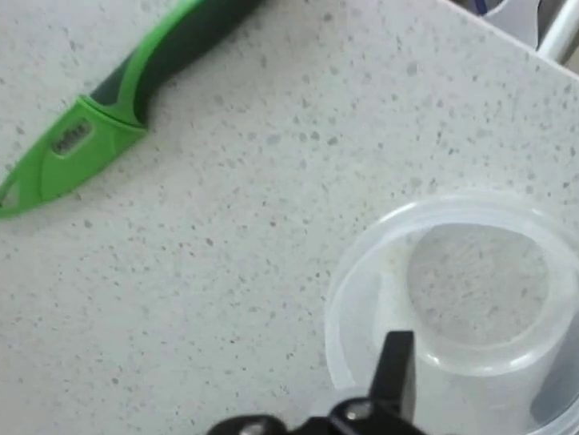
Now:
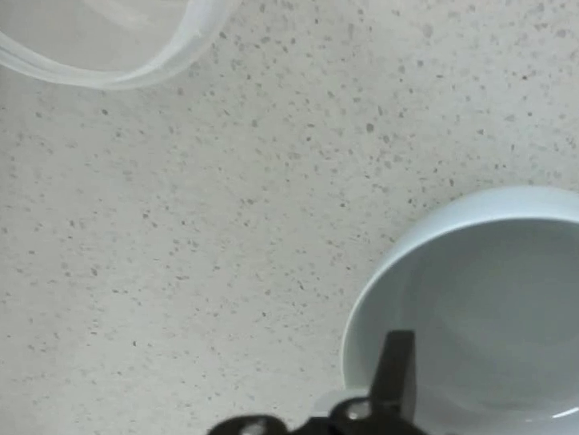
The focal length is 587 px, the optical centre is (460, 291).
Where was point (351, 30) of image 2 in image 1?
[83, 306]
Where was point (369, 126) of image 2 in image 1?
[112, 376]
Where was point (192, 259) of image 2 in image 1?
out of view
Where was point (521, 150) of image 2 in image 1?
[242, 392]
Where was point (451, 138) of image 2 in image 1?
[181, 383]
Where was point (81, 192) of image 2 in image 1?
out of view
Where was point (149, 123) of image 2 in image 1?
out of view
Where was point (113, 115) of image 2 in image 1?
out of view
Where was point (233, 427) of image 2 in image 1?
on the gripper
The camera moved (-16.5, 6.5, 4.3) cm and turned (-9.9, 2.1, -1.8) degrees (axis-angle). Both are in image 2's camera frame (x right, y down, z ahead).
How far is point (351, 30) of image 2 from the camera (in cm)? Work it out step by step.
Same point in image 1: (83, 306)
Lens distortion: small
Without the rotation = (83, 306) rotated by (9.9, -2.1, 1.8) degrees = (48, 190)
Parallax in x = 48 − 351 = -303 px
Pixels from centre = 48 − 460 = -412 px
Depth = (focal length × move right − pixels from centre × move ahead) ÷ parallax = (587 × (-16.5) − (-412) × 4.3) ÷ (-303) = (-9685.5 − (-1771.6)) ÷ (-303) = -7913.9 ÷ (-303) = 26.1 cm
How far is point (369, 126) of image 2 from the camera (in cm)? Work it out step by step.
Same point in image 1: (112, 376)
Lens distortion: small
Without the rotation = (112, 376) rotated by (9.9, -2.1, 1.8) degrees = (84, 263)
Parallax in x = 84 − 369 = -285 px
Pixels from centre = 84 − 460 = -376 px
Depth = (focal length × move right − pixels from centre × move ahead) ÷ parallax = (587 × (-16.5) − (-376) × 4.3) ÷ (-285) = (-9685.5 − (-1616.8)) ÷ (-285) = -8068.7 ÷ (-285) = 28.3 cm
